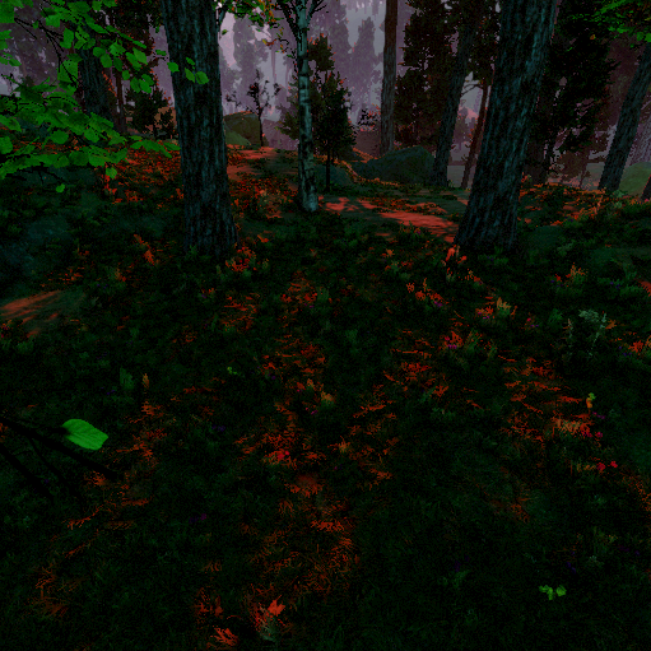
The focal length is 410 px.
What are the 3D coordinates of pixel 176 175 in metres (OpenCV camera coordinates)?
(-5.10, -5.13, 13.47)

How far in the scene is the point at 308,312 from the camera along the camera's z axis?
696cm

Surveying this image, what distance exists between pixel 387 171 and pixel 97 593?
34.5m

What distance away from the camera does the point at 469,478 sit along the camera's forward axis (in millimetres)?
4155

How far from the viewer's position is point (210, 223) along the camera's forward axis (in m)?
8.69

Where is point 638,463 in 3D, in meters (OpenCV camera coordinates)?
(3.11, 1.37, 4.32)

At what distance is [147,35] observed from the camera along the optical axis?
5933 centimetres

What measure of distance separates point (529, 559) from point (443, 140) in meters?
22.8

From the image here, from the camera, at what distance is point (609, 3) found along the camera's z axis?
379 inches

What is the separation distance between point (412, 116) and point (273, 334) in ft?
165

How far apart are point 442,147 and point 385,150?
74.1 ft

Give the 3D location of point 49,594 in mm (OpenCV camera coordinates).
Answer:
(-2107, 2042, 3029)

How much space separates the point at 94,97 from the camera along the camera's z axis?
665 inches

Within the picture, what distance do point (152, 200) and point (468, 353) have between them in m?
9.51

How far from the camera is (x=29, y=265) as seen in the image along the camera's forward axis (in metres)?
8.27

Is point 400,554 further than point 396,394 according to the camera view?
No

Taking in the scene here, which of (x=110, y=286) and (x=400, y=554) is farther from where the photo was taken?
(x=110, y=286)

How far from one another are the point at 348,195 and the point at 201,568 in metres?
16.0

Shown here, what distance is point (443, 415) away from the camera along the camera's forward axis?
15.3ft

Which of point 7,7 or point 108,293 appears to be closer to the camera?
point 7,7

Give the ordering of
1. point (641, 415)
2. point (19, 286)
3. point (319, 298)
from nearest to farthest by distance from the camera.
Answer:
point (641, 415)
point (319, 298)
point (19, 286)

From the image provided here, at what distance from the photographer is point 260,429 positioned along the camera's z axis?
458 cm

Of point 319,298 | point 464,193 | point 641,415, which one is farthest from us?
point 464,193
